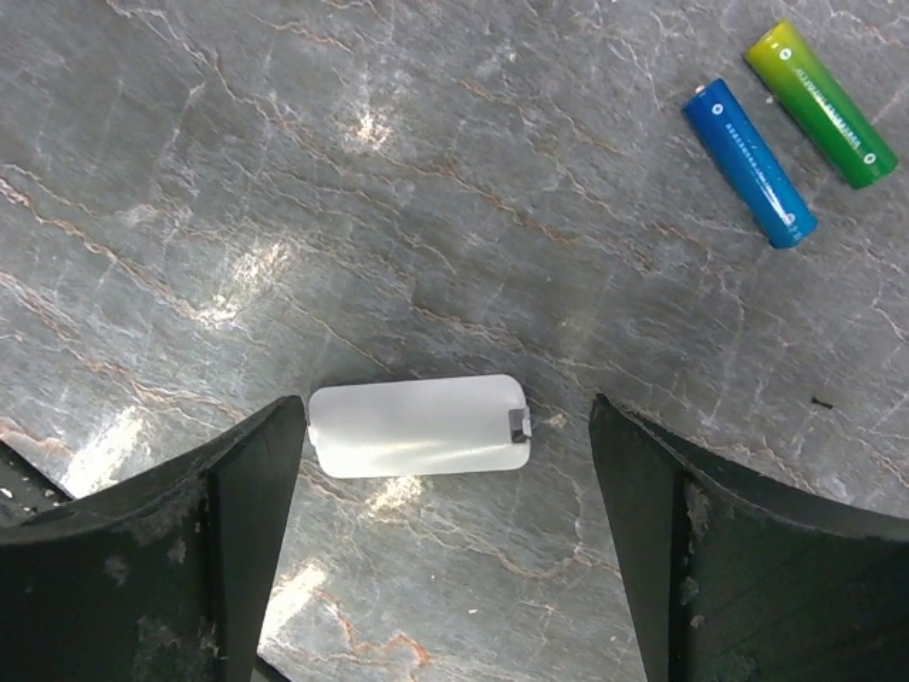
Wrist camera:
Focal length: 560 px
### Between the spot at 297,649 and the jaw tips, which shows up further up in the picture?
In the picture, the jaw tips appear further up.

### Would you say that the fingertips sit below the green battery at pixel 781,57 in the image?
Yes.

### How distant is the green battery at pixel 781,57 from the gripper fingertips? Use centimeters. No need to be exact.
That's about 11 cm.

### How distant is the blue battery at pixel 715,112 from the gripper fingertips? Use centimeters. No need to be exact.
That's about 10 cm.

